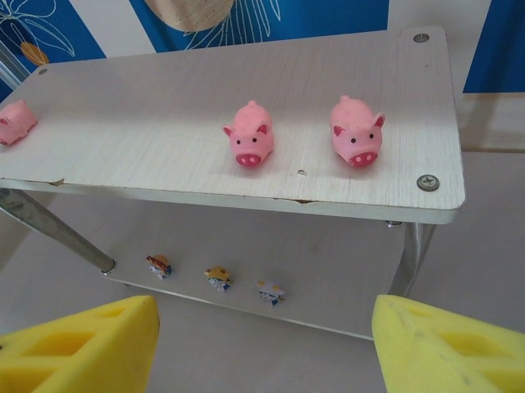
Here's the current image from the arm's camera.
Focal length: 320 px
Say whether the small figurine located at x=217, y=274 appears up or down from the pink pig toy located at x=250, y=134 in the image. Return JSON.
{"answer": "down"}
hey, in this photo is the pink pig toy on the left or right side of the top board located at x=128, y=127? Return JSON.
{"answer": "right"}
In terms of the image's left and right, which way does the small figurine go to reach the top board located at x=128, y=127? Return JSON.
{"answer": "left"}
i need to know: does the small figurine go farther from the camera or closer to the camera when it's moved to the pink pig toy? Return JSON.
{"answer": "closer"}
